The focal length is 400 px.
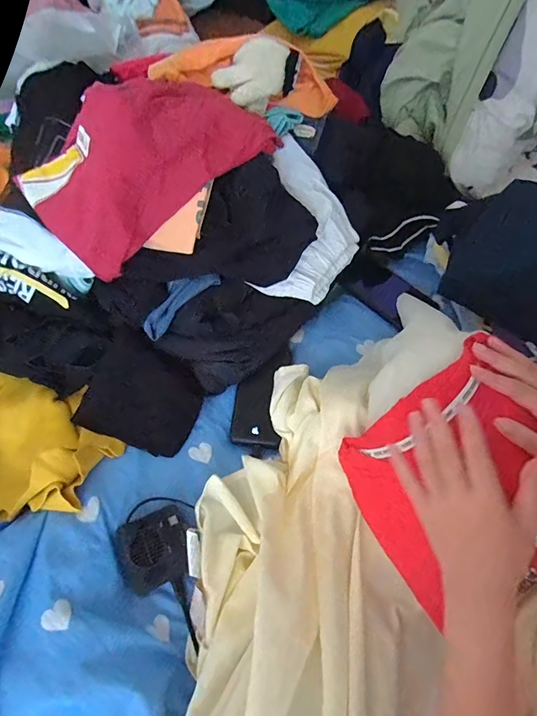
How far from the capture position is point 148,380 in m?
0.583

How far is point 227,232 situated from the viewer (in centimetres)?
54.2

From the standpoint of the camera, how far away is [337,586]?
0.422m

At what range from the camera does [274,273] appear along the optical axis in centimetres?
56.0

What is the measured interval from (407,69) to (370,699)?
0.900m

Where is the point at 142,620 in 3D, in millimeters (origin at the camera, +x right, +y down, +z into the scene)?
(-140, 293, 449)

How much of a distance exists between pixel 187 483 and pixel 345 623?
243 millimetres

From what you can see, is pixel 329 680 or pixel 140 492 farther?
pixel 140 492

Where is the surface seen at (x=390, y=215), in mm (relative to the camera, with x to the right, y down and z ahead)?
(216, -251, 711)

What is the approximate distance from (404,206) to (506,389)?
1.426ft

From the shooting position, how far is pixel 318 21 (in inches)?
36.89

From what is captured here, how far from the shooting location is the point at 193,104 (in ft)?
1.739

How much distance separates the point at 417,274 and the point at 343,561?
479 mm

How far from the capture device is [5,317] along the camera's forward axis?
56.8cm

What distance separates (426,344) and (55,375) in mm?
515

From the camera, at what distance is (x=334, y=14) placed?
92.6 centimetres

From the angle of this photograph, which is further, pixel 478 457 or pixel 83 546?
pixel 83 546

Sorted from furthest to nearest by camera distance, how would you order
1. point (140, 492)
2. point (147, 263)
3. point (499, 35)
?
1. point (499, 35)
2. point (147, 263)
3. point (140, 492)

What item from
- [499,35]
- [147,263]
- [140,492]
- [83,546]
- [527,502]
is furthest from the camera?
[499,35]

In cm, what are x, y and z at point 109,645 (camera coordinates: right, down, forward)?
(-16.2, 29.2, 40.9)

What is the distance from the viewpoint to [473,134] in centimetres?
68.5

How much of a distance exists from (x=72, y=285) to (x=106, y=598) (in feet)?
1.383

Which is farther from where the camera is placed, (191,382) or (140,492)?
(191,382)
